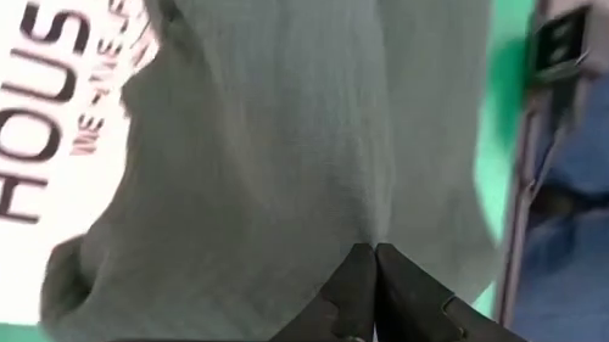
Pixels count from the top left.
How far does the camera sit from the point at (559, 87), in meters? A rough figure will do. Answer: 0.28
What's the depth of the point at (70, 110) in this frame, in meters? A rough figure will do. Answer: 0.21
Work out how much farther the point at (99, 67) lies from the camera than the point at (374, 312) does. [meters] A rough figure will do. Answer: 0.14
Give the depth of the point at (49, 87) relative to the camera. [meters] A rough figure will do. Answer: 0.21
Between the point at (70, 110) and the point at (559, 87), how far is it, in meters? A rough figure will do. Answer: 0.32
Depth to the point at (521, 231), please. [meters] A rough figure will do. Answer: 0.29
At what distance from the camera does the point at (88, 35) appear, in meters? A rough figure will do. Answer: 0.22
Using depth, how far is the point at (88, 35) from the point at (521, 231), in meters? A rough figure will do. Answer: 0.31
